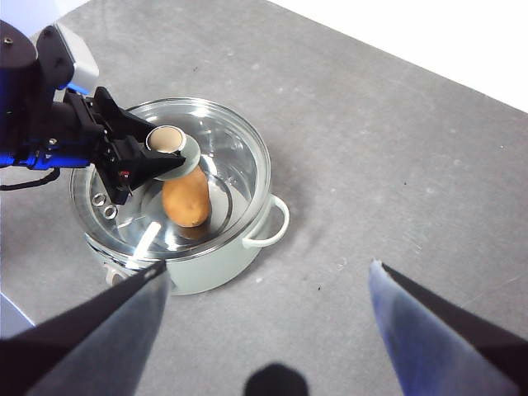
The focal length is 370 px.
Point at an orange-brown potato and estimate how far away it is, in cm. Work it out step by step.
Location: (184, 194)
Edge pixels: (165, 211), (208, 191)
Span in the image = √((208 - 165)² + (211 - 191)²) = 47 px
Real span ≈ 6.0 cm
Distance = focal length × real span / span in the image = 370 × 6.0 / 47 = 47.2 cm
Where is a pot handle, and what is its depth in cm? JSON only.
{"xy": [248, 242], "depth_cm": 43.2}
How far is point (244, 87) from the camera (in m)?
0.724
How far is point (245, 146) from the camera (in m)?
0.497
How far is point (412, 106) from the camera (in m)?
0.711
